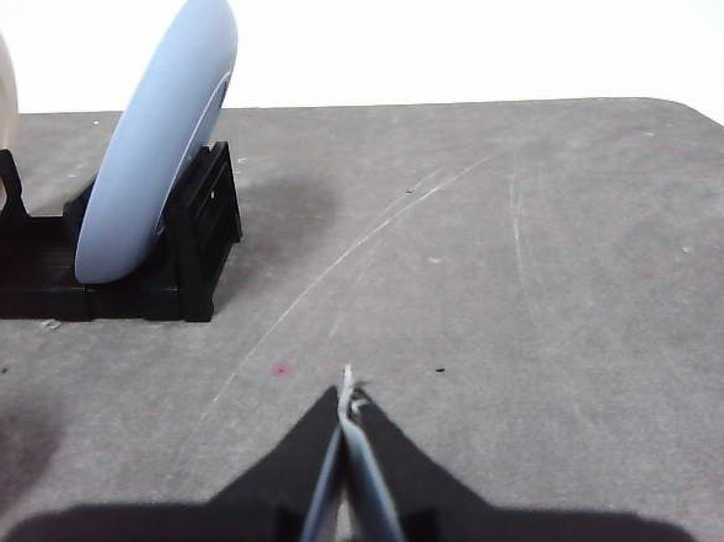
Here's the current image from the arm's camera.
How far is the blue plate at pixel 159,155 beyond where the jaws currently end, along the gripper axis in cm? Along the gripper's pointing direction, the blue plate at pixel 159,155 lies ahead of the fingertips by 17 centimetres.
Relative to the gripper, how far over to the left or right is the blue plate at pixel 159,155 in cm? The side-to-side move that centers the gripper on the blue plate at pixel 159,155 is 9 centimetres to the left.
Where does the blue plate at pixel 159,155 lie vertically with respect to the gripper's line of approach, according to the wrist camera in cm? The vertical component of the blue plate at pixel 159,155's offset from the gripper axis, in the wrist image, is 4 centimetres up.
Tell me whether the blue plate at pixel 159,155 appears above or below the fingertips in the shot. In the shot, the blue plate at pixel 159,155 is above the fingertips.
